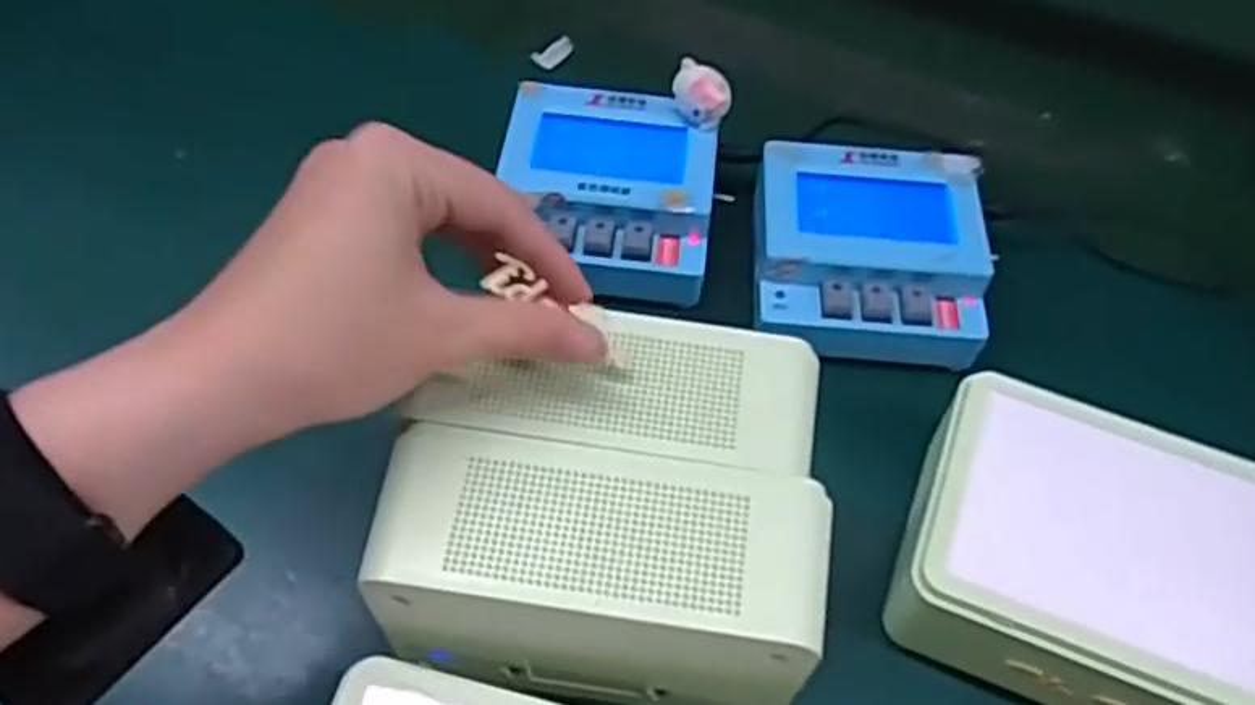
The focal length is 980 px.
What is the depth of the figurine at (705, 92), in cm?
46.7
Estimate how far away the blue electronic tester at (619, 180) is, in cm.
47.2
